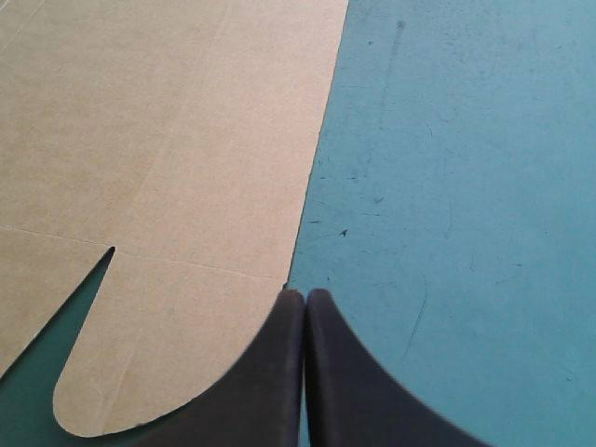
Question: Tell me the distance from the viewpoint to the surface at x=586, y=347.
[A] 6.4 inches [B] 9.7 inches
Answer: [B]

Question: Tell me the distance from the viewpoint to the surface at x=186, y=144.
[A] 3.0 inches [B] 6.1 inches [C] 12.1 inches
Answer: [C]

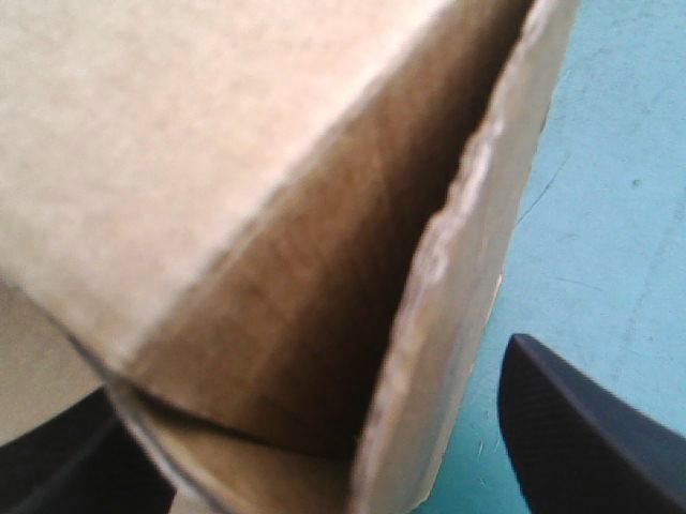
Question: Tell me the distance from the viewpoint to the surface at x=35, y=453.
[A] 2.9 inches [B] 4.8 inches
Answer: [A]

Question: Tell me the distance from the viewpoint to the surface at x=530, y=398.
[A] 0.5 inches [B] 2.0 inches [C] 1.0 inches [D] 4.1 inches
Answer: [D]

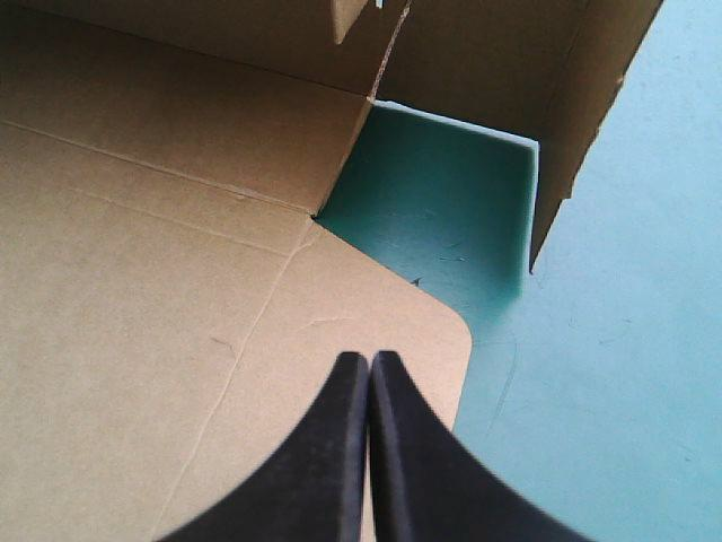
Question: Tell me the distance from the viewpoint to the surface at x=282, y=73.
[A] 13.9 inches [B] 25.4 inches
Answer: [A]

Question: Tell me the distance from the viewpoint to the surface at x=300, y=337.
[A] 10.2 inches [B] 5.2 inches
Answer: [A]

